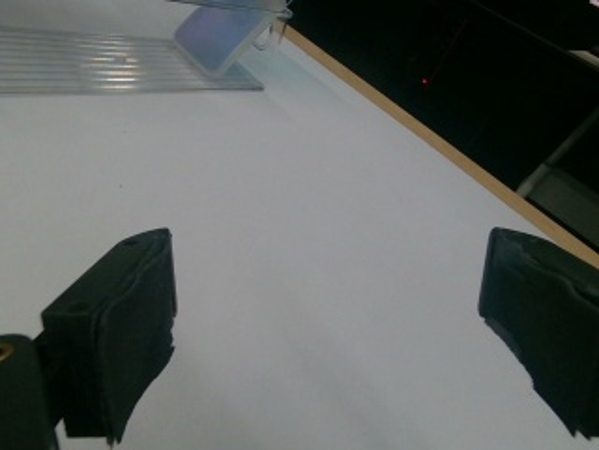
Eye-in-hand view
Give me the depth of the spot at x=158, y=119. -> Close to 0.296 metres.
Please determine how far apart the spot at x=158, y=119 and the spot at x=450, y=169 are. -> About 0.288 metres apart.
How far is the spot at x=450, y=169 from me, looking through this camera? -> Approximately 0.421 metres.
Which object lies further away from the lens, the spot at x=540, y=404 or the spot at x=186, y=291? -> The spot at x=540, y=404 is the farther one.
